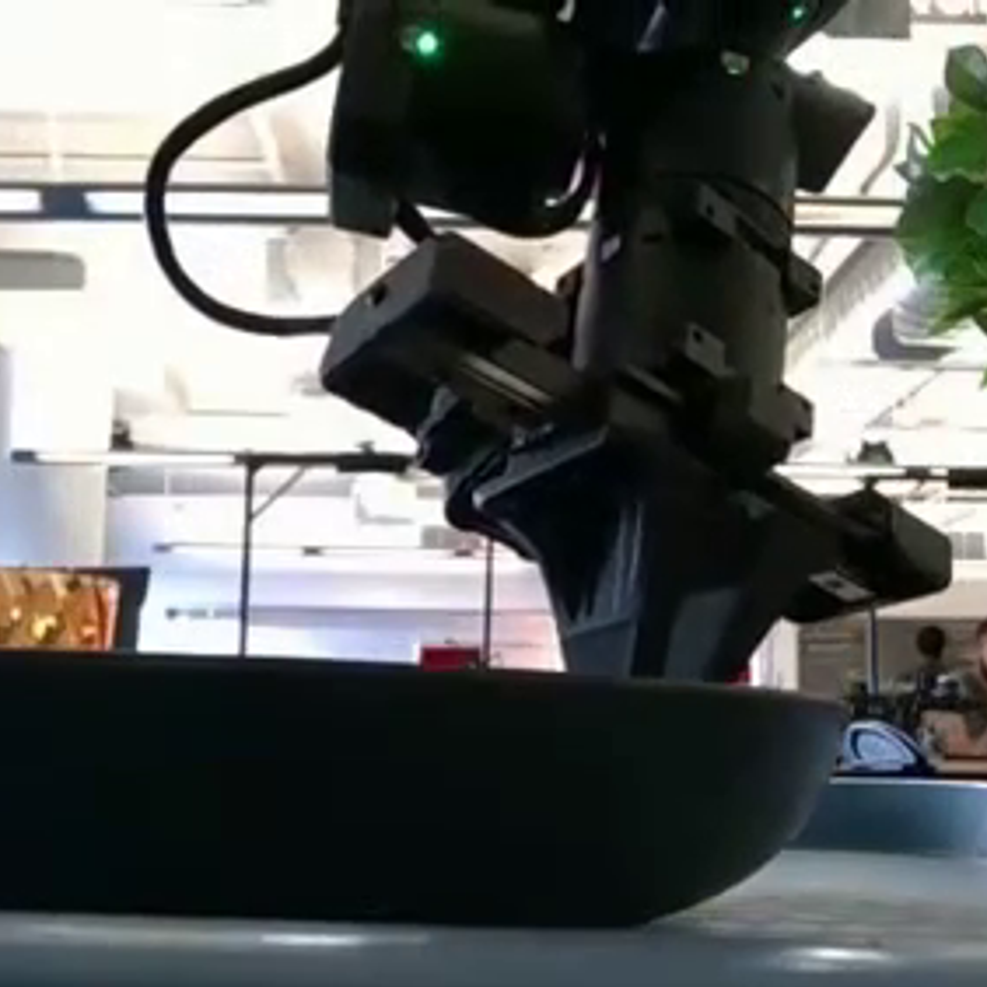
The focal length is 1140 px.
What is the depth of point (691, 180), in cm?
30.0
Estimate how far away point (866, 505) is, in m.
0.315
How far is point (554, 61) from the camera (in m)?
0.304
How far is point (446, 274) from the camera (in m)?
0.235
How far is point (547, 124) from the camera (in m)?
0.305
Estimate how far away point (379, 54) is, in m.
0.299
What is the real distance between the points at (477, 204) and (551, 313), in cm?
9.4
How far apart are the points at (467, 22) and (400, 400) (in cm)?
10.6
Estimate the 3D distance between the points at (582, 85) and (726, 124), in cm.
4.1
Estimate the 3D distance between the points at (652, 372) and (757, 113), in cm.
8.9
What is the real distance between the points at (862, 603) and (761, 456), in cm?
6.8
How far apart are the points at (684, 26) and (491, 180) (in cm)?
8.4
